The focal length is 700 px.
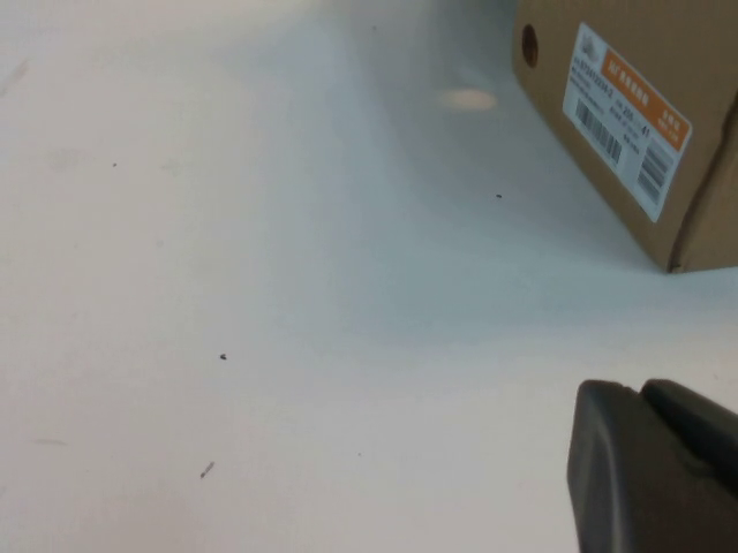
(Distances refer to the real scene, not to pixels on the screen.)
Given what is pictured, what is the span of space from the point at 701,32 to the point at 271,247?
0.20 meters

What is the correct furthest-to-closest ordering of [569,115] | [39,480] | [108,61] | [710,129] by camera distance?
[108,61] → [569,115] → [710,129] → [39,480]

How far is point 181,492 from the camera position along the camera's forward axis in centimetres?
23.2

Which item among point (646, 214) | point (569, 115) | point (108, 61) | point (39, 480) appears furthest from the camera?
point (108, 61)

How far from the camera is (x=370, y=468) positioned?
0.24m

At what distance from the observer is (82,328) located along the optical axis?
0.28 meters

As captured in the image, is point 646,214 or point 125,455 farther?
point 646,214

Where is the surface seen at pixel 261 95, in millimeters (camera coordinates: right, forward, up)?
(-64, 435, 122)

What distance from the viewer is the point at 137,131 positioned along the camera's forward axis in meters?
0.40

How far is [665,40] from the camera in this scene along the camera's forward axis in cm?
29.2

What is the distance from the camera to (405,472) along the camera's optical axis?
239mm

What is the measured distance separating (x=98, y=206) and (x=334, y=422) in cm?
17.5

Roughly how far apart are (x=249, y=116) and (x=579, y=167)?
0.19 metres

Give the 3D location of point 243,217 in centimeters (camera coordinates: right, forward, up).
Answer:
(-5.9, 34.3, 3.7)

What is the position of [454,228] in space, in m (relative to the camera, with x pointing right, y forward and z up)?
(0.044, 0.340, 0.031)

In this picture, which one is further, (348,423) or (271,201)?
(271,201)

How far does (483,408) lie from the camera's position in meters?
0.26

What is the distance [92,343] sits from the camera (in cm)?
28.0

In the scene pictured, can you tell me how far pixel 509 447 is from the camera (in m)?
0.25

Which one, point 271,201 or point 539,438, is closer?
point 539,438

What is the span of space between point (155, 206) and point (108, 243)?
0.108ft

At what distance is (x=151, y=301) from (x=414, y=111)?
0.21m

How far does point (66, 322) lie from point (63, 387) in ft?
0.12
